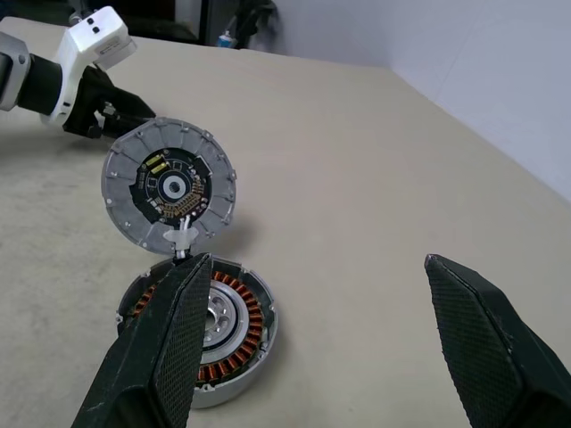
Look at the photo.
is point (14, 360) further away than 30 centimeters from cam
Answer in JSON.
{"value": false}

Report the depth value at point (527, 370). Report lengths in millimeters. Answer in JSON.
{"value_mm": 63}

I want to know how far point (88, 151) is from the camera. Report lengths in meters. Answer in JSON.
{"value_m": 0.357}

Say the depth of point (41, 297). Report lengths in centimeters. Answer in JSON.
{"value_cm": 22.3}

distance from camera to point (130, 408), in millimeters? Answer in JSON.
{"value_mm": 60}

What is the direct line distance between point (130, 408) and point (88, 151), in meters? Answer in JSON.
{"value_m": 0.356}

